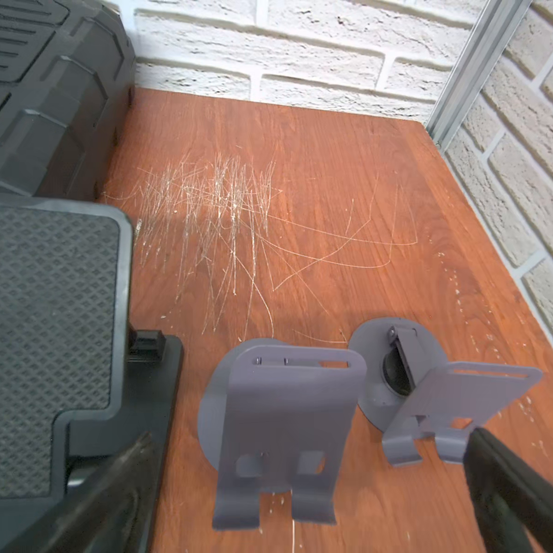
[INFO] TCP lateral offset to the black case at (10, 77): left 7.7 inches
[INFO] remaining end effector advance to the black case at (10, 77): 6.5 inches
